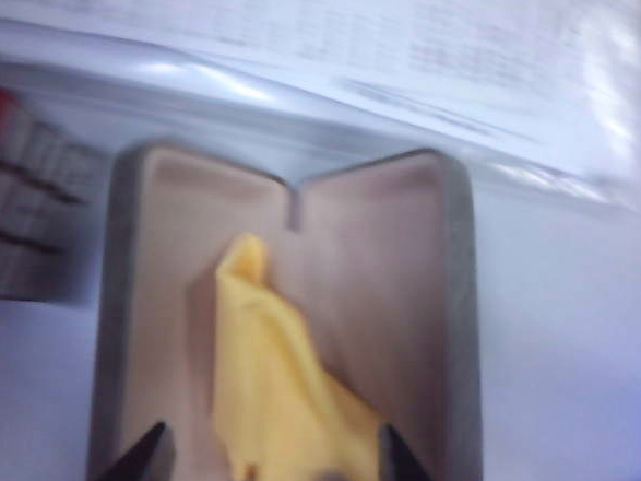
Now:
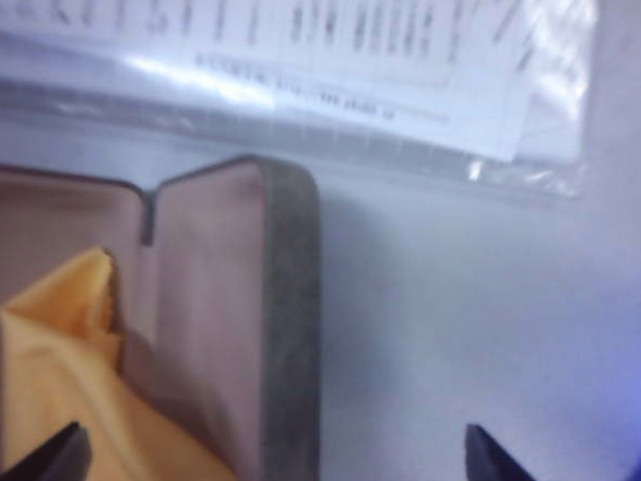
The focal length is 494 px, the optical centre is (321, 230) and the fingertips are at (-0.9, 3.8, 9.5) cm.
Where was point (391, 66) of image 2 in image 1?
[489, 94]
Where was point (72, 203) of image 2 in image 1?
[234, 193]
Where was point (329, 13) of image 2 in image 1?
[438, 50]
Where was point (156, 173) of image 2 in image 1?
[294, 172]
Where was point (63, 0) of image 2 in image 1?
[224, 27]
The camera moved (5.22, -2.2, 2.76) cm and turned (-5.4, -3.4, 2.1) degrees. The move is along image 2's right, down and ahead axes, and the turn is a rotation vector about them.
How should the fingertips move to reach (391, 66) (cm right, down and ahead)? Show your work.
In image 1: (489, 94)
Lens distortion: small
Corrected for the turn = (489, 94) rotated by (5.4, 3.4, -2.1) degrees = (522, 32)
Parallax in x = 522 − 391 = 131 px
Pixels from centre = 522 − 321 = 201 px
Depth = (focal length × move right − pixels from centre × move ahead) / parallax = (494 × 5.22 − 201 × 2.76) / 131 = (2578.68 − 554.76) / 131 = 2023.92 / 131 = 15.4 cm
Right of the camera = (x − centre x) × depth / focal length = (391 − 321) × 15.4 / 494 = 2.2 cm
Down from the camera = (y − centre y) × depth / focal length = (66 − 230) × 15.4 / 494 = -5.1 cm
Offset = (right, down, depth) − fingertips = (2.2, -5.1, 15.4) − (-0.9, 3.8, 9.5) = (3.1, -8.9, 5.9) cm
Would the fingertips close on that exact spot? no
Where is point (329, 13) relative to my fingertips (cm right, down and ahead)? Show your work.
In image 1: (438, 50)
Lens distortion: small
Corrected for the turn = (438, 50) rotated by (5.4, 3.4, -2.1) degrees = (467, -13)
Parallax in x = 467 − 329 = 138 px
Pixels from centre = 467 − 321 = 146 px
Depth = (focal length × move right − pixels from centre × move ahead) / parallax = (494 × 5.22 − 146 × 2.76) / 138 = (2578.68 − 402.96) / 138 = 2175.72 / 138 = 15.8 cm
Right of the camera = (x − centre x) × depth / focal length = (329 − 321) × 15.8 / 494 = 0.3 cm
Down from the camera = (y − centre y) × depth / focal length = (13 − 230) × 15.8 / 494 = -6.9 cm
Offset = (right, down, depth) − fingertips = (0.3, -6.9, 15.8) − (-0.9, 3.8, 9.5) = (1.2, -10.7, 6.3) cm
Would the fingertips close on that exact spot? no
